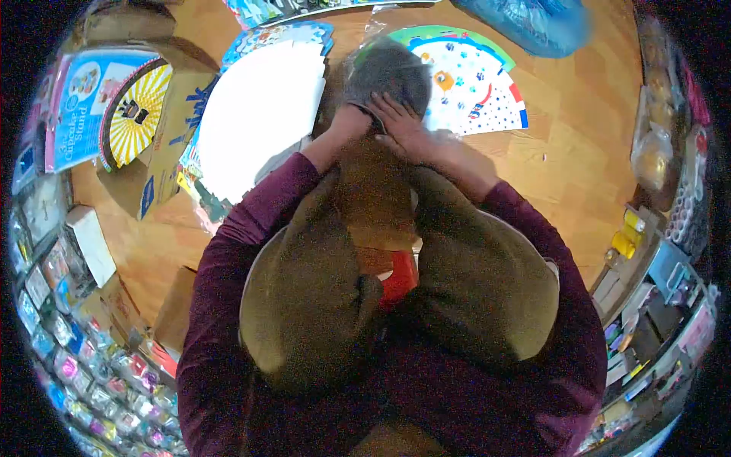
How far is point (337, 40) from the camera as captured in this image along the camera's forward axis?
0.364 metres

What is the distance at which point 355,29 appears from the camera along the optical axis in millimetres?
347

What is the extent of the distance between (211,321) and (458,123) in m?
0.545

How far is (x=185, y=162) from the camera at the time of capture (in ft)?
1.419

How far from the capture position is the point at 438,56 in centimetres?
35.4

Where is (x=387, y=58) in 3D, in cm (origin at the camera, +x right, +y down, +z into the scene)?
(3.6, -33.3, 35.9)

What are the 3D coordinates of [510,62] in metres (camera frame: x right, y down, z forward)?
(0.315, -0.377, 0.346)

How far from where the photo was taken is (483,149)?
18.96 inches

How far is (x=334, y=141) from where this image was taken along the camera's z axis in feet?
1.088

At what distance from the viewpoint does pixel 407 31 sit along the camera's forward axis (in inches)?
12.81

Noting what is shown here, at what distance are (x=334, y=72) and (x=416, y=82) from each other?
166mm

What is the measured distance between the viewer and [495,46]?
329mm

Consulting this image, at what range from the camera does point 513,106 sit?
40.6 centimetres

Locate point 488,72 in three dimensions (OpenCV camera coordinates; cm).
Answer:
(25.6, -34.0, 36.5)
